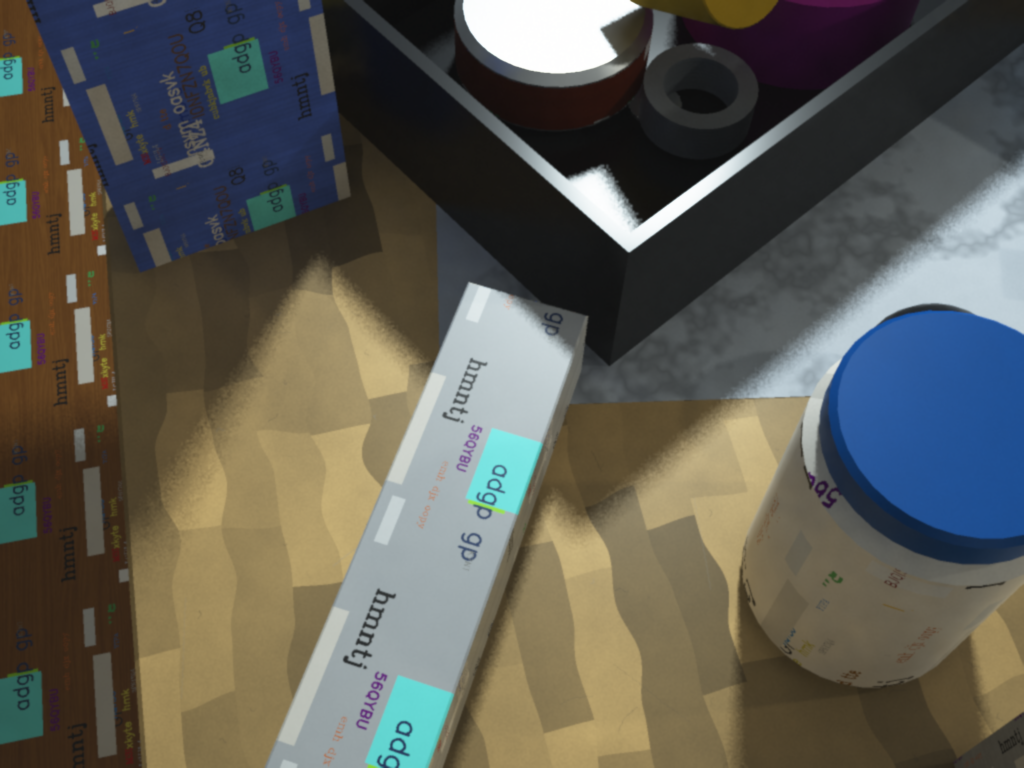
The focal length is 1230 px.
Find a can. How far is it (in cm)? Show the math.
Location: (552, 58)
Edge pixels: (456, 66), (646, 66)
Size in the image = 646 - 456 = 190 px
Physical size ≈ 8.1 cm
Depth = focal length * physical size / size in the image = 1230 * 8.1 / 190 = 52.4 cm
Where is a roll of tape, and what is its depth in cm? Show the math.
Location: (704, 76)
Edge pixels: (642, 92), (753, 110)
Size in the image = sqrt((753 - 642)^2 + (110 - 92)^2) = 112 px
Physical size ≈ 4.7 cm
Depth = focal length * physical size / size in the image = 1230 * 4.7 / 112 = 51.6 cm
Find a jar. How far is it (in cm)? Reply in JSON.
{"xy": [896, 502], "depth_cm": 32.0}
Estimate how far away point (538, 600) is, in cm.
43.2
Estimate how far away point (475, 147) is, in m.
0.458
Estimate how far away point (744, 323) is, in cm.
49.1
